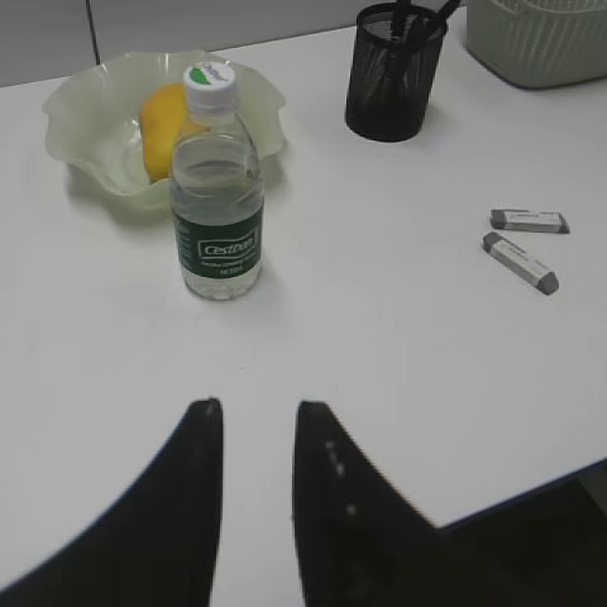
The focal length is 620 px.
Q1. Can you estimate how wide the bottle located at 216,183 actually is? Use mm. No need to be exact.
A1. 59

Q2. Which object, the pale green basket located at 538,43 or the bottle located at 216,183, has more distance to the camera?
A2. pale green basket

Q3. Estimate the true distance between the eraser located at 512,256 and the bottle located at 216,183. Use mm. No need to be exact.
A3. 249

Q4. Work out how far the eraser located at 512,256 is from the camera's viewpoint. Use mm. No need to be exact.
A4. 486

